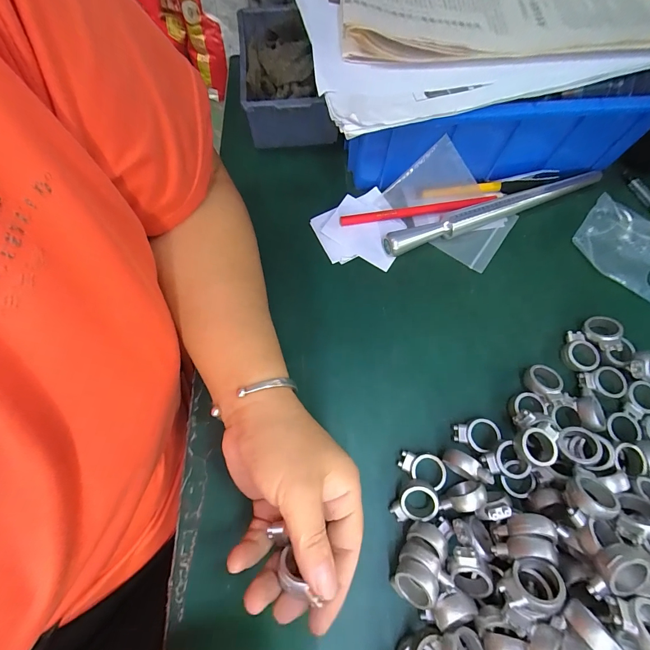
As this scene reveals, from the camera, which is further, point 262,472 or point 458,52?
point 458,52

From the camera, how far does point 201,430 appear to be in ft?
0.824

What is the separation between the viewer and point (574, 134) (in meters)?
0.285

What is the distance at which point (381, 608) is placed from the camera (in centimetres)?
21.9

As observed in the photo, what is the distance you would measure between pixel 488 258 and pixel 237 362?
0.245m

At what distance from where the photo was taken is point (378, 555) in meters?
0.230

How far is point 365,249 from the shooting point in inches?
12.05

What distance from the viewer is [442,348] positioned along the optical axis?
27.9 centimetres

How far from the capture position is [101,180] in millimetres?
148

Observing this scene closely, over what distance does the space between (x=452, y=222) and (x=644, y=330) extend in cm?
19.3

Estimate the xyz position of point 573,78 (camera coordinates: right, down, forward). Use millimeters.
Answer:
(188, -187, 246)

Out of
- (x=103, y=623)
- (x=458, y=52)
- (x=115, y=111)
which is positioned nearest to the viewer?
(x=115, y=111)

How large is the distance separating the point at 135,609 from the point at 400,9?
565mm

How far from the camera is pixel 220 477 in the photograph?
0.242 m

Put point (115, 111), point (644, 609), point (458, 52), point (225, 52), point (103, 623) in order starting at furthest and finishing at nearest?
1. point (225, 52)
2. point (103, 623)
3. point (458, 52)
4. point (644, 609)
5. point (115, 111)

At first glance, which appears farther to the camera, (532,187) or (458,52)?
(532,187)

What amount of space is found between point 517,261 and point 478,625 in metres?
0.277

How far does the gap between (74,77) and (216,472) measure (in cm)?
23.9

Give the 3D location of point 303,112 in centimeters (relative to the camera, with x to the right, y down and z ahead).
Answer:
(-2.0, -20.2, 30.8)

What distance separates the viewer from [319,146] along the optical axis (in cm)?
35.4

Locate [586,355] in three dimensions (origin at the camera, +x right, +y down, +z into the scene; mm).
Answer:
(217, 25, 269)

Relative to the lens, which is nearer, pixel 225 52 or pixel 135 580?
pixel 135 580

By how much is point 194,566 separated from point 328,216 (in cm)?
30.2
